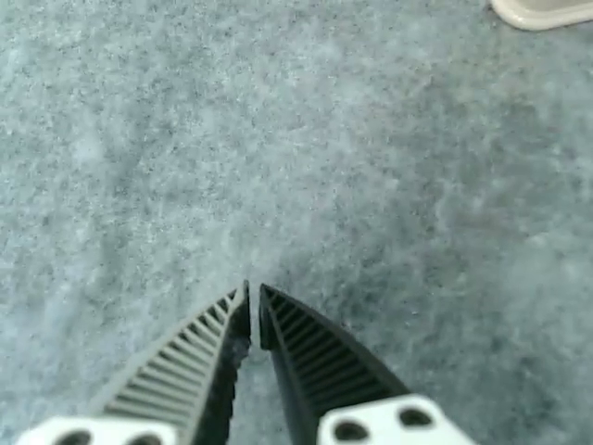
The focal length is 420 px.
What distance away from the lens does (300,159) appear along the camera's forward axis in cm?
16.4

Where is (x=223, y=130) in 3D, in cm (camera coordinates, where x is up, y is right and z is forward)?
(3.8, -2.9, 16.8)

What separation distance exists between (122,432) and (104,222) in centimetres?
10.8

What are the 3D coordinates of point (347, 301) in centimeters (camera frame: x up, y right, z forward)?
(-2.8, 1.9, 15.1)

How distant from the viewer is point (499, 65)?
17.0cm

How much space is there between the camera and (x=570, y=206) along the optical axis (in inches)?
6.14

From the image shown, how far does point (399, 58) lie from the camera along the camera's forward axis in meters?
0.173

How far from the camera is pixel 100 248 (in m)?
0.159

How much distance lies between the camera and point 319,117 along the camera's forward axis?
0.553ft

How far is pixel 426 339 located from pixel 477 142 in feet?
0.256

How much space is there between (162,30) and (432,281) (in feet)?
0.502

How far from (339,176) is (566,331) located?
9.7 centimetres

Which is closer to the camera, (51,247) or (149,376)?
(149,376)

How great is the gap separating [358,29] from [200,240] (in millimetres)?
110

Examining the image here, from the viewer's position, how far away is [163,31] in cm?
18.2

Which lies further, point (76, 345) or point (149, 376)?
point (76, 345)

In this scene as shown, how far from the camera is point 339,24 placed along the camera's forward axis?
178 millimetres

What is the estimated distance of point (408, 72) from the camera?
0.562 feet

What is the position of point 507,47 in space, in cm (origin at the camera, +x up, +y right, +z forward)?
(7.2, 8.7, 17.2)

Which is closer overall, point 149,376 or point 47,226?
point 149,376

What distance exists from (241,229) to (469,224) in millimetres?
85
